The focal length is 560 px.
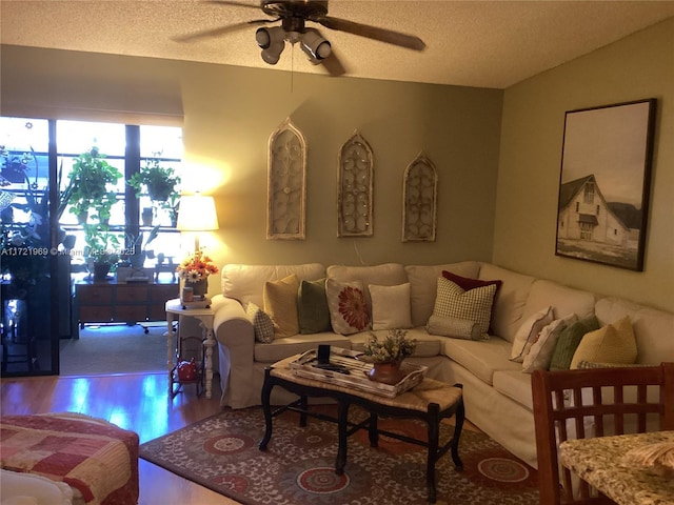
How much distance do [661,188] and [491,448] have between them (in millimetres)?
1881

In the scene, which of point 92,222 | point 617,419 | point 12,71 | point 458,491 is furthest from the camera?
point 92,222

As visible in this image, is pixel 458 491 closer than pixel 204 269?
Yes

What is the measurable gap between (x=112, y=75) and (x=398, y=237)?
272 centimetres

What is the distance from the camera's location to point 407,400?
9.50 ft

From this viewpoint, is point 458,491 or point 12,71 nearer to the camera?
point 458,491

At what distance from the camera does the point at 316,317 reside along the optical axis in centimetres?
425

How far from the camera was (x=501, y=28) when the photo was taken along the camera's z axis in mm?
3375

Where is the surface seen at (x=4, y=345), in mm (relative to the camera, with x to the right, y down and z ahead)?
(-2608, 732, 4371)

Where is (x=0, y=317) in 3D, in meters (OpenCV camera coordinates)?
(-2.61, 0.50, 4.32)

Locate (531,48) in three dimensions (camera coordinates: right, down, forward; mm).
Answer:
(1334, -1399, 3824)

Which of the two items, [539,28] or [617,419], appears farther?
[539,28]

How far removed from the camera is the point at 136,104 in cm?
438

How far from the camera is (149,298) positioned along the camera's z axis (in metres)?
6.16

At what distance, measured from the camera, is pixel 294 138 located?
4719 millimetres

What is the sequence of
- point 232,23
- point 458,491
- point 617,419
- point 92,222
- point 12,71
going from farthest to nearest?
point 92,222
point 12,71
point 232,23
point 458,491
point 617,419

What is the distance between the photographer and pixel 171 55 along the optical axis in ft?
14.0

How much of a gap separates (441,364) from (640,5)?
8.63 ft

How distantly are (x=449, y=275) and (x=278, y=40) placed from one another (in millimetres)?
2642

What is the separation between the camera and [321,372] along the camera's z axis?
10.3ft

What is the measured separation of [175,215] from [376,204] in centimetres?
284

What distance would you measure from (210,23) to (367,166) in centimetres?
189

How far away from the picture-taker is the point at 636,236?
349 centimetres
